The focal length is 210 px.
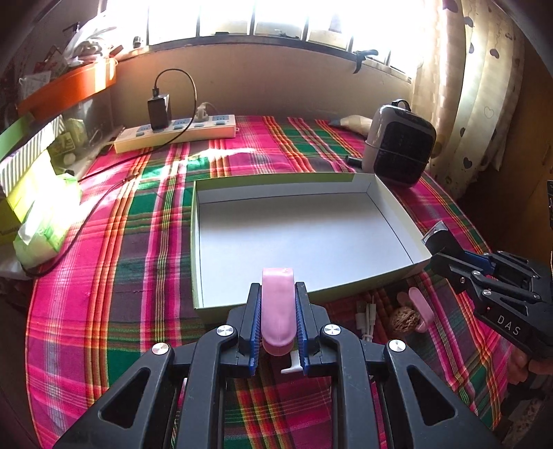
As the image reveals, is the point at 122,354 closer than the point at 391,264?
Yes

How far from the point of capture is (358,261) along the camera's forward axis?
21.6cm

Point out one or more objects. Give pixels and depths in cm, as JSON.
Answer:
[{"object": "box", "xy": [397, 276], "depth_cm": 18.9}, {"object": "walnut", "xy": [403, 319], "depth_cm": 15.3}, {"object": "pink case", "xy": [278, 304], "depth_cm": 10.3}]

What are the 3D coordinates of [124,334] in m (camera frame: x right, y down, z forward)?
(-0.132, 0.087, 0.135)

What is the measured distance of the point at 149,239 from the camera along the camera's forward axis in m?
0.203

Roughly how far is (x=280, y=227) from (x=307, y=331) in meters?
0.163

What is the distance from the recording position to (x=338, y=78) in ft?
1.542

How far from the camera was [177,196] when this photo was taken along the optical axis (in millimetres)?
248

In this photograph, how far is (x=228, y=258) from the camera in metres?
0.198

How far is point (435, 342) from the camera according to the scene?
157 mm

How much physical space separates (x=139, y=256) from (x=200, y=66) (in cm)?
49.8

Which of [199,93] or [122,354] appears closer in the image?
[122,354]

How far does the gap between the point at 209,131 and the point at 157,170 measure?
128mm

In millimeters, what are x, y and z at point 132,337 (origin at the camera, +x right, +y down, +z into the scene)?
(-123, 88, 136)

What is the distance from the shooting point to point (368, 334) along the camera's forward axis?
15.6 cm

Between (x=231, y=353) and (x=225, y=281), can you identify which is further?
(x=225, y=281)

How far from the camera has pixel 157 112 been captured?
0.308m

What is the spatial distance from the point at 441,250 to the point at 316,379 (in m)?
0.151
